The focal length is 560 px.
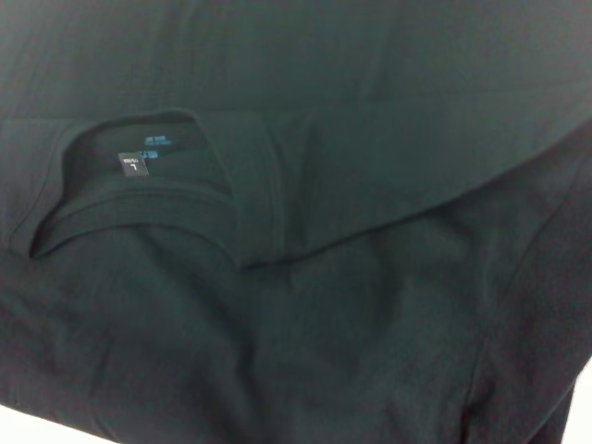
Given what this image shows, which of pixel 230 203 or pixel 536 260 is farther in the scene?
pixel 230 203

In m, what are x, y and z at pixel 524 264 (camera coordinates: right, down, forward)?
(0.089, 0.016, 0.225)

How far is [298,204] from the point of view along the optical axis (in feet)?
0.93

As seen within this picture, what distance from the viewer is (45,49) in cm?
46.0

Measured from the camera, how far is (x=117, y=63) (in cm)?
40.8

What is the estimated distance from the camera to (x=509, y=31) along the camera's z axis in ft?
0.89

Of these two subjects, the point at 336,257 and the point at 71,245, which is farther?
the point at 71,245

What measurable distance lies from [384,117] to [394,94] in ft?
0.04

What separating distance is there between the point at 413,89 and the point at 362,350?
133 mm

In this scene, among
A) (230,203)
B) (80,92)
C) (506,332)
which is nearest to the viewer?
(506,332)

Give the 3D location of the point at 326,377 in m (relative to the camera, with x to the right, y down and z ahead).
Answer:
(0.011, 0.065, 0.236)

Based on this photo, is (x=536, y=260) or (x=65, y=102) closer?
(x=536, y=260)

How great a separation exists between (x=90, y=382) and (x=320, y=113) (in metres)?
0.18

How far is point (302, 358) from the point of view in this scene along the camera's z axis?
245mm

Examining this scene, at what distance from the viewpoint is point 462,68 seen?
0.901ft

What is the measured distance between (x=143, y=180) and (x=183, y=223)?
48 millimetres

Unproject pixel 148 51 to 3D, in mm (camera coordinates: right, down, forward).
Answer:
(-108, -121, 397)

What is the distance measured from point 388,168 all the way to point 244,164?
0.08 metres

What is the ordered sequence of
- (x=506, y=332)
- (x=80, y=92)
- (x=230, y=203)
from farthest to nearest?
(x=80, y=92) > (x=230, y=203) > (x=506, y=332)

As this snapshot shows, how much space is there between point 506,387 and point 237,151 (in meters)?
0.19

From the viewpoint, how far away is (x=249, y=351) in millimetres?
258

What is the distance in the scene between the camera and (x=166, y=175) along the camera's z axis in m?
0.34

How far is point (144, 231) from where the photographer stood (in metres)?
0.32
